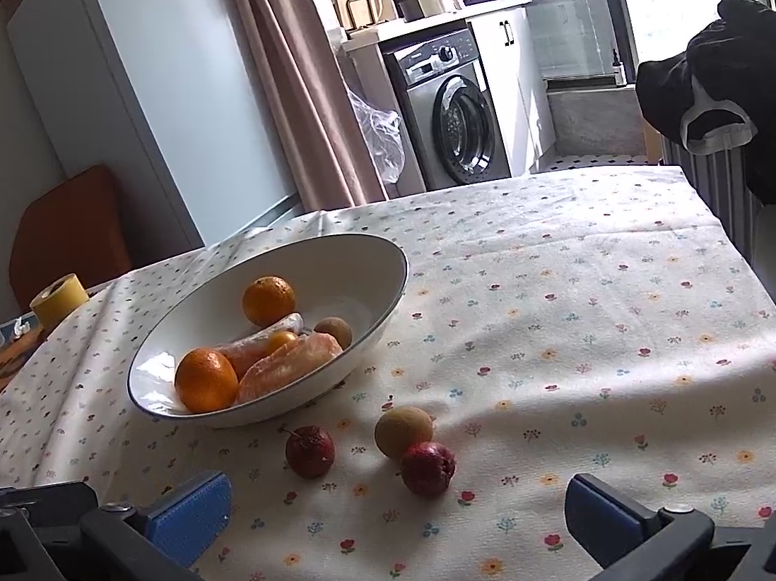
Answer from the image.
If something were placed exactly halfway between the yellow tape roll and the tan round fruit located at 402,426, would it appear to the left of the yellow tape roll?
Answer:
No
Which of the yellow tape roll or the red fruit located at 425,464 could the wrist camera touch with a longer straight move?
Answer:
The yellow tape roll
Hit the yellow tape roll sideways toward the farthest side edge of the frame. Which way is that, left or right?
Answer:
Right
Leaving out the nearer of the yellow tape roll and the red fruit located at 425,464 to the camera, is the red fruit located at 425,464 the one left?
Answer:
No
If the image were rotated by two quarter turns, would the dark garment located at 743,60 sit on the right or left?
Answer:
Left
